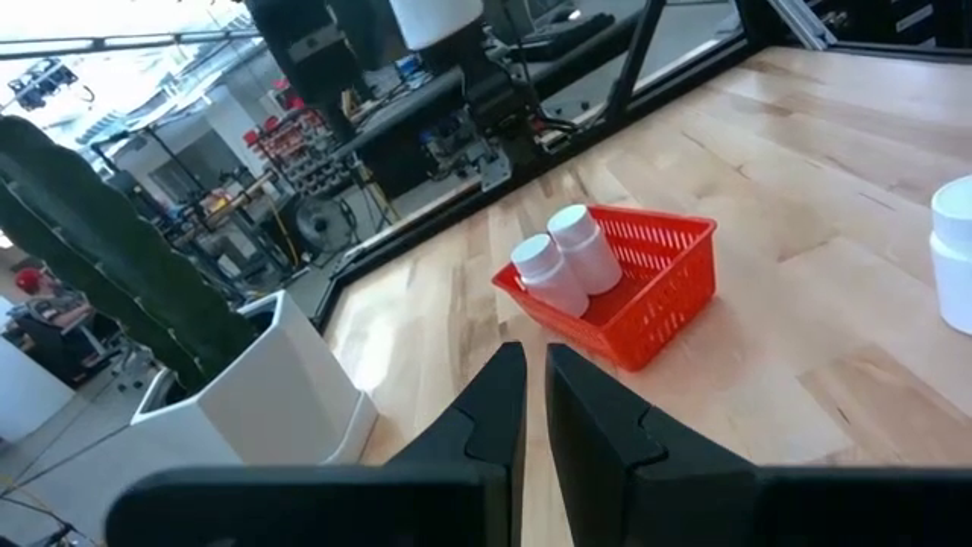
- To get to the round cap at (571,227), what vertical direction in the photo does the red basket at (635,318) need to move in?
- up
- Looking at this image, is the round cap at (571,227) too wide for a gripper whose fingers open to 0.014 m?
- yes
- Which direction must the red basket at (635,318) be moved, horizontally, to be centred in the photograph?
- left
